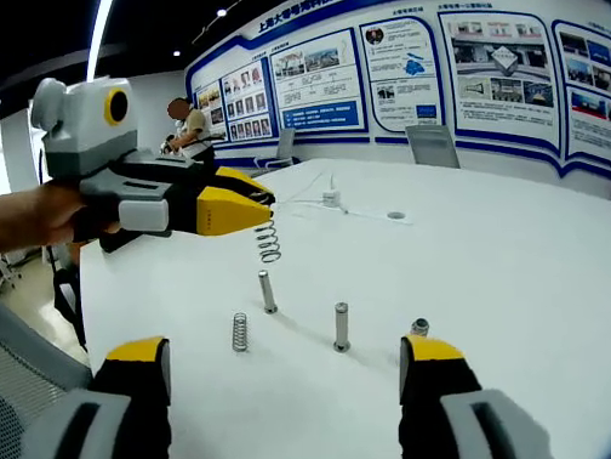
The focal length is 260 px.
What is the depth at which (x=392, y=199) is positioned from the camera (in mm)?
631

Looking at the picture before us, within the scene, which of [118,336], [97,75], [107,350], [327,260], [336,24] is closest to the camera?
[107,350]

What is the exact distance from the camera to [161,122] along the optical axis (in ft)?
12.467

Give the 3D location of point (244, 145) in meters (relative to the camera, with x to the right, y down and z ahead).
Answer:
(-0.883, -1.231, 3.508)

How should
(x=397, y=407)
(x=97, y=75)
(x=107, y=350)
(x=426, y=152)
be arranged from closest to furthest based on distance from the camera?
(x=397, y=407)
(x=107, y=350)
(x=426, y=152)
(x=97, y=75)

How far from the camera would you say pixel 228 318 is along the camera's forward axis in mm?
299

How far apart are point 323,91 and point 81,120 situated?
8.616 feet

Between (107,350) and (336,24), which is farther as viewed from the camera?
(336,24)

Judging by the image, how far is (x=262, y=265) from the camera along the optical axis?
0.413 m

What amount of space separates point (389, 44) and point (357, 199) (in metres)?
1.920

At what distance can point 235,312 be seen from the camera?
12.19 inches

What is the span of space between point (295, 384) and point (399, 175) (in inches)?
31.86

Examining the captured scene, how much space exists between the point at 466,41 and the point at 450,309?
83.57 inches

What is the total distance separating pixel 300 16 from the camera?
2.040 meters

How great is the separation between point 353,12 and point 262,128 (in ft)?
6.185

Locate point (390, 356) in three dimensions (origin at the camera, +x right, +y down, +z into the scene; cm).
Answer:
(8.7, 12.6, 22.2)

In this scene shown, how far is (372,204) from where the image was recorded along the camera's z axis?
61.5 centimetres

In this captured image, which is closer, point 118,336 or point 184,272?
point 118,336

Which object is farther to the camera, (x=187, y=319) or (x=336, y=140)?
(x=336, y=140)

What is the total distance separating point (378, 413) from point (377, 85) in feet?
7.768

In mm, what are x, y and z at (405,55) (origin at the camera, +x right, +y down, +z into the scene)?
(874, -1438, 1658)

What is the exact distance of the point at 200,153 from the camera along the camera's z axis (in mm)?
2382

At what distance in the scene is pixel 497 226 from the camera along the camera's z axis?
0.421 metres
